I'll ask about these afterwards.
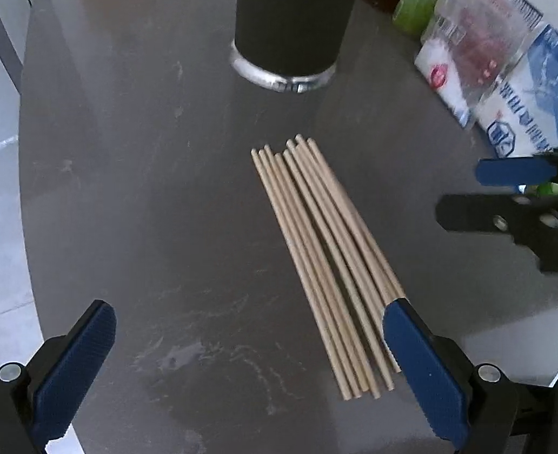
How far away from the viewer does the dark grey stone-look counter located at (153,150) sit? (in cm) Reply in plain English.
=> It's about 25.1 centimetres away.
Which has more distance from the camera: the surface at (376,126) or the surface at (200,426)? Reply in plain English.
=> The farther one is the surface at (376,126).
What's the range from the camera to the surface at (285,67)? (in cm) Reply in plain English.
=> Maybe 27.7 centimetres.
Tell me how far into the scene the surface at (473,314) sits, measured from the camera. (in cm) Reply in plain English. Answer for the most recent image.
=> It's roughly 23.3 centimetres from the lens.
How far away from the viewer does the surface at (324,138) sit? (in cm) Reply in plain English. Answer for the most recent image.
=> About 27.9 centimetres from the camera.
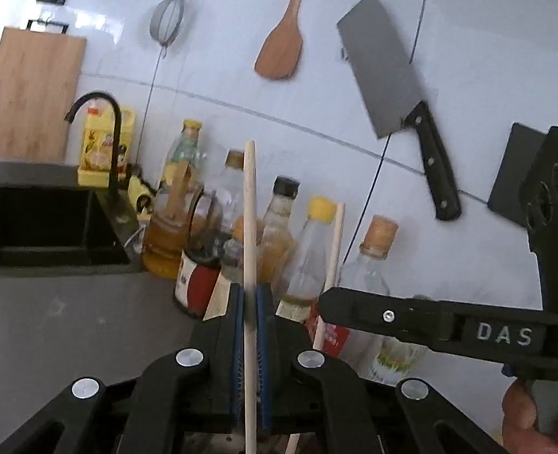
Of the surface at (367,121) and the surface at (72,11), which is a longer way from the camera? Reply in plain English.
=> Looks like the surface at (72,11).
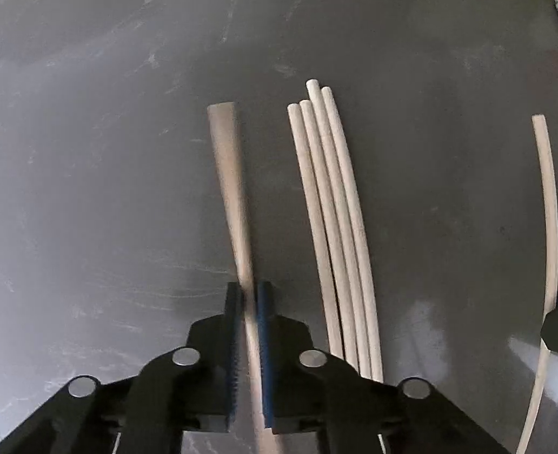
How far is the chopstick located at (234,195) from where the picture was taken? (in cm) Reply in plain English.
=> It's roughly 12.8 centimetres from the lens.
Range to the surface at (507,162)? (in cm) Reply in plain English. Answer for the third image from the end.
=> Its depth is about 21.0 centimetres.
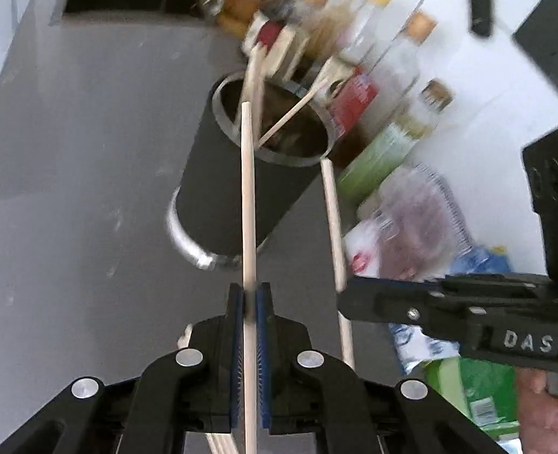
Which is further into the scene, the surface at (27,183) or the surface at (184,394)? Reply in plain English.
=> I'd go with the surface at (27,183).
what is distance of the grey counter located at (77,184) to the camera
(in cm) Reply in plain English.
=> About 31.8 centimetres from the camera.
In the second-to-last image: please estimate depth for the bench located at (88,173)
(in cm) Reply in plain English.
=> Maybe 12.3 centimetres.
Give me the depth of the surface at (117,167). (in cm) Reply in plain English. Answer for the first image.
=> Roughly 24.0 centimetres from the viewpoint.
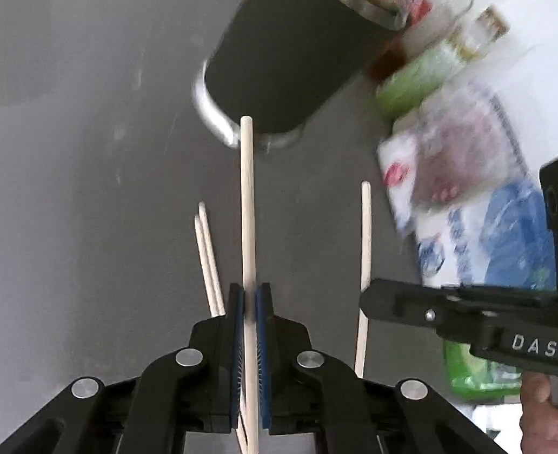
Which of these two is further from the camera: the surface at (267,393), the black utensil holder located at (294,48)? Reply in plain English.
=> My answer is the black utensil holder located at (294,48).
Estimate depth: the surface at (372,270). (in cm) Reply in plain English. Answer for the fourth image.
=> Depth: 38.4 centimetres.
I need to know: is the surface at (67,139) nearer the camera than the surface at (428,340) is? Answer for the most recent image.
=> Yes.
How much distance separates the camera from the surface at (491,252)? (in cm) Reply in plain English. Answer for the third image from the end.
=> Estimated at 13.7 centimetres.
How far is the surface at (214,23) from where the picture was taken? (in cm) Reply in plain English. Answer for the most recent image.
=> About 32.1 centimetres from the camera.
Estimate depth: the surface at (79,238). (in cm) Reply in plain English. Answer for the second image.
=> Approximately 84.9 centimetres.
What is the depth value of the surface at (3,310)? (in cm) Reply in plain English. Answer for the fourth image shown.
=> The camera is 22.5 centimetres from the surface at (3,310).
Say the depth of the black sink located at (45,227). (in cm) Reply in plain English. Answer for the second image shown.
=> About 76.6 centimetres from the camera.
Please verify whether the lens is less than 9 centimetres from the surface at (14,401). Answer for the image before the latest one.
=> No.
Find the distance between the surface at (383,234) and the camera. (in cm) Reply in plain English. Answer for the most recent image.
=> 34.8 centimetres from the camera.
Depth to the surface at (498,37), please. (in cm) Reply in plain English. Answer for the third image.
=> 13.7 centimetres from the camera.
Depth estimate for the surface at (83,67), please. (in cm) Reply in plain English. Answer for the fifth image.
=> Its depth is about 23.2 centimetres.
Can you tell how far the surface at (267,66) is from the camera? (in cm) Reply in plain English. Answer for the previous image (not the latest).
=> 47.0 centimetres, roughly.
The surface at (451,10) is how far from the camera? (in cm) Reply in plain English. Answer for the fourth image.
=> That's 31.7 centimetres.
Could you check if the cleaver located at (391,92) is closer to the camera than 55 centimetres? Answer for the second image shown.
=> Yes.
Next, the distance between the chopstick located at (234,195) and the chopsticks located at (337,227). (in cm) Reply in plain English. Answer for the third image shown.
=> 4.2 centimetres or so.
